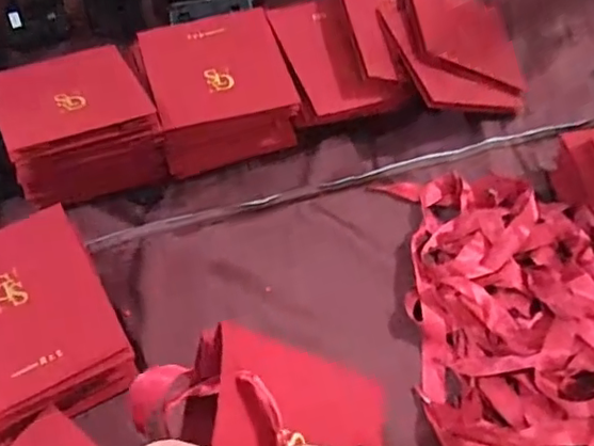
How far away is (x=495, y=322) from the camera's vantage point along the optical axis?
586mm

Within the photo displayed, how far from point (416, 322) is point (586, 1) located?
527 mm

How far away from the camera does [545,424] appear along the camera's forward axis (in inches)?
21.28

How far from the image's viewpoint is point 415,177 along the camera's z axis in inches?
27.16

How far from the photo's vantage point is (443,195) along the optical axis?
68.0cm

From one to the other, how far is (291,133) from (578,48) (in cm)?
38.7

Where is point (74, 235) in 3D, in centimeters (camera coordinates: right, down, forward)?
(-19.5, 1.1, 53.5)

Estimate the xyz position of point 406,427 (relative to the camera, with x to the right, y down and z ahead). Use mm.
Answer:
(95, 178, 562)

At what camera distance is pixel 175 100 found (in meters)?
0.624

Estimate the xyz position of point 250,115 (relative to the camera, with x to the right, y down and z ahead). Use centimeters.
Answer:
(-4.8, -10.8, 63.5)

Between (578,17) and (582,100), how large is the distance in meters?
0.133

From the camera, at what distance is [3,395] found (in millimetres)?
473

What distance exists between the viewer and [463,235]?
0.646m

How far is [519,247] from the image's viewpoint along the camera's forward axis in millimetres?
623

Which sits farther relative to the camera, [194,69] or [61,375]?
[194,69]

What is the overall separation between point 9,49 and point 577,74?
2.213ft

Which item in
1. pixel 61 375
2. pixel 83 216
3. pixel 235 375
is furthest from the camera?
pixel 83 216

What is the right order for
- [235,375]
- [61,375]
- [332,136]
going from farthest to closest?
[332,136] > [61,375] > [235,375]

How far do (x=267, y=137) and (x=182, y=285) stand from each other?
0.594 feet

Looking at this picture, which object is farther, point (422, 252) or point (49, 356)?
point (422, 252)

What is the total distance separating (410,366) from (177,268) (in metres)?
0.236

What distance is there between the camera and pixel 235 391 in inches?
14.24
